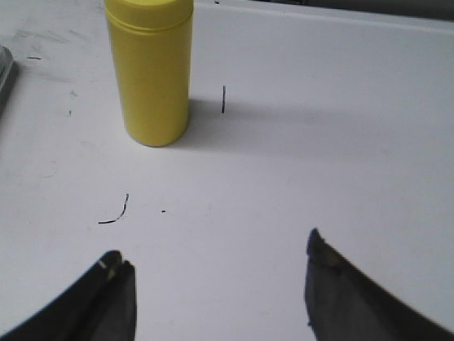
### Q: how far are the fingertips from the bottle? I need it in cm. Tell me briefly.
Around 19.8 cm to the bottle.

